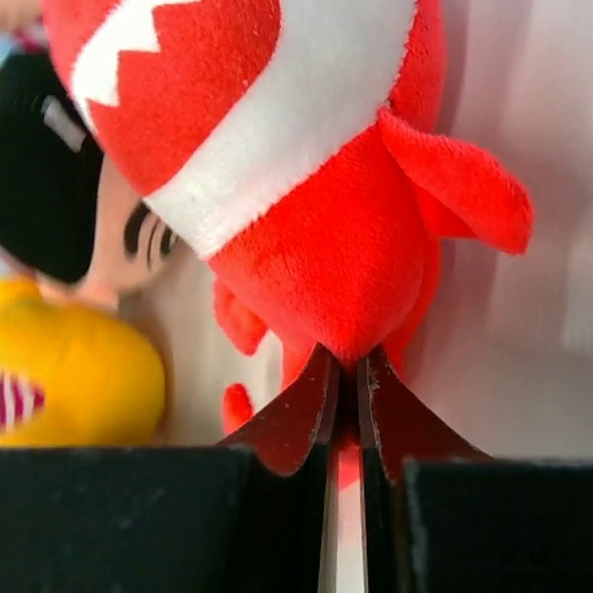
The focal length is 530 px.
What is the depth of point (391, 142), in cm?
12.3
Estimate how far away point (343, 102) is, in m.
0.118
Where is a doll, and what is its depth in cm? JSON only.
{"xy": [63, 218], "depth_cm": 21.8}
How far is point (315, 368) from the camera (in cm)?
11.5
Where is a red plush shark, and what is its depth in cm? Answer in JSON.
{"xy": [260, 87], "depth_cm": 11.3}
